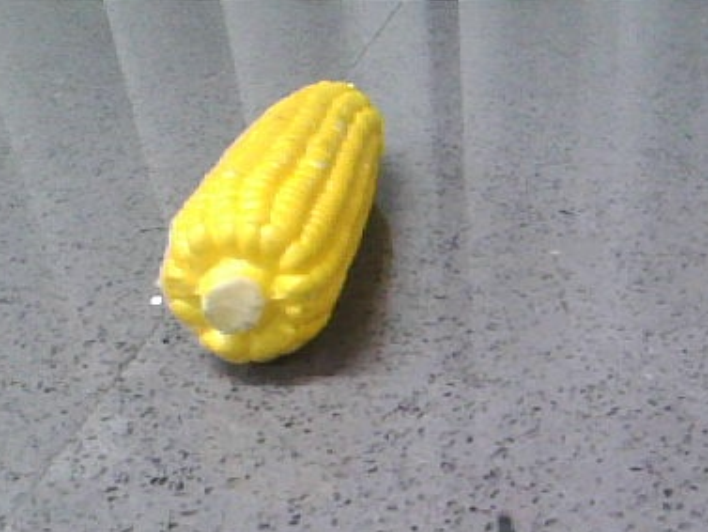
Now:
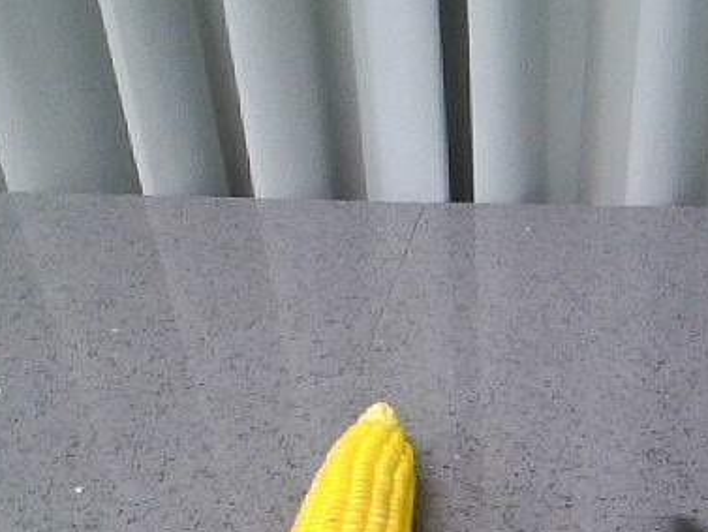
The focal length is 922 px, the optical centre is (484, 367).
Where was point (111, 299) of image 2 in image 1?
[58, 62]
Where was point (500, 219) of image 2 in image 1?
[485, 9]
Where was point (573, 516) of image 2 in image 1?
[561, 193]
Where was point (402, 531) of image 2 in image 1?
[364, 154]
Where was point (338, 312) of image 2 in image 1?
[306, 68]
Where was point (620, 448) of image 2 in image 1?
[614, 148]
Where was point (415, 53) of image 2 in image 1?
out of view
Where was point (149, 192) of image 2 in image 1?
out of view
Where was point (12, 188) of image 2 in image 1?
out of view
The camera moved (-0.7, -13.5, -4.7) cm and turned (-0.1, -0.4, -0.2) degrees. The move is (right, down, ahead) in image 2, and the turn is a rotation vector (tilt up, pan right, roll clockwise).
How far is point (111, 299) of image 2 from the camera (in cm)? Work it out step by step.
Match in image 1: (58, 62)
Lens distortion: small
With the camera's turn undone = (58, 62) rotated by (0.1, 0.4, 0.2) degrees = (67, 60)
Disparity in y = 60 − 299 = -239 px
Pixels from centre = 60 − 367 = -307 px
Depth = (focal length × move down − pixels from centre × move ahead) / disparity = (922 × (-13.5) − (-307) × (-4.7)) / (-239) = (-12447 − 1442.9) / (-239) = -13889.9 / (-239) = 58.1 cm
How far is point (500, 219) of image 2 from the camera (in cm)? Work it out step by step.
Match in image 1: (485, 9)
Lens distortion: small
With the camera's turn undone = (485, 9) rotated by (0.1, 0.4, 0.2) degrees = (493, 7)
Disparity in y = 7 − 219 = -212 px
Pixels from centre = 7 − 367 = -360 px
Depth = (focal length × move down − pixels from centre × move ahead) / disparity = (922 × (-13.5) − (-360) × (-4.7)) / (-212) = (-12447 − 1692) / (-212) = -14139 / (-212) = 66.7 cm
